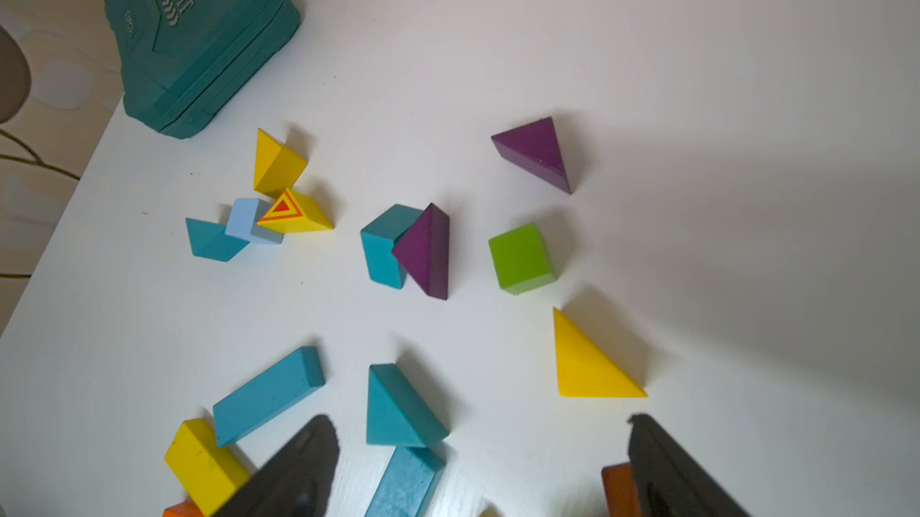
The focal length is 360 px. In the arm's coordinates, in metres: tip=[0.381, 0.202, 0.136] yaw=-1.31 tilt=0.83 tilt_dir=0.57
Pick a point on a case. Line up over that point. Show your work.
Case: at (200, 43)
Spot straight below the gripper: (547, 397)
Gap right in the image ≈ -0.305 m
Gap up in the image ≈ 0.284 m
Image right, in the arm's axes = (cos(yaw), sin(yaw)) = (cos(-1.31), sin(-1.31)) = (0.258, -0.966)
Image up, in the arm's axes = (-sin(yaw), cos(yaw)) = (0.966, 0.258)
Move = gap right × image right + gap up × image up = -0.305 × (0.258, -0.966) + 0.284 × (0.966, 0.258) = (0.196, 0.368) m
Target = tip + move = (0.381, 0.202) + (0.196, 0.368) = (0.577, 0.570) m
Distance to move = √(0.196² + 0.368²) = 0.417 m
Already lined up (within 0.02 m)? 0.417 ≥ 0.02, so no
